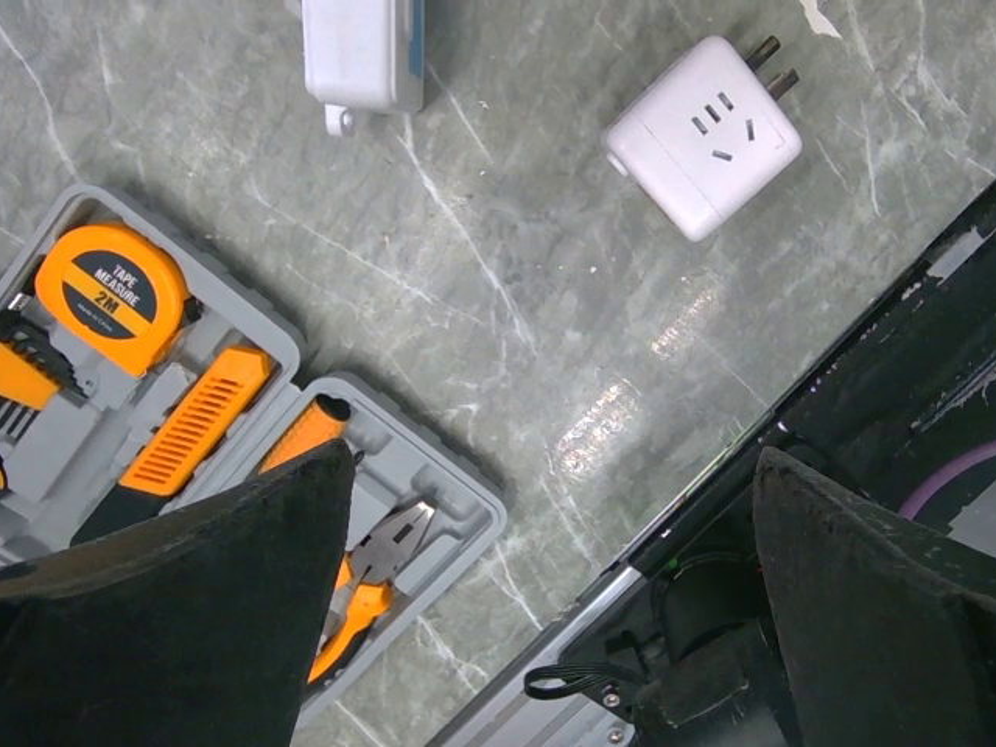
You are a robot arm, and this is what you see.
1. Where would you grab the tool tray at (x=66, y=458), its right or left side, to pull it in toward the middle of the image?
right
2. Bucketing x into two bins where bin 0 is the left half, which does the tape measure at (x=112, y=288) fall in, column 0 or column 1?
column 0
